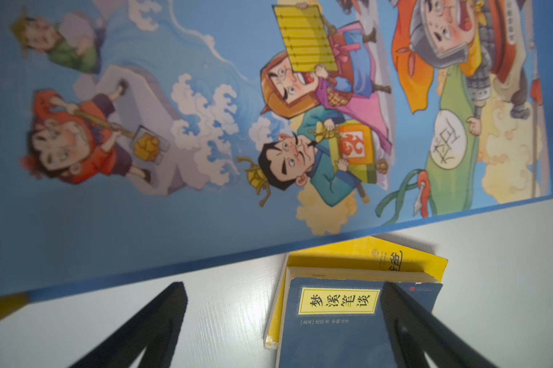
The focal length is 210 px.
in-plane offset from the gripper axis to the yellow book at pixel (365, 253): 103 mm right / 104 mm down.
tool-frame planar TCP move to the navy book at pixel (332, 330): 58 mm right / 162 mm down.
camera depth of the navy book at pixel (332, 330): 232 mm.
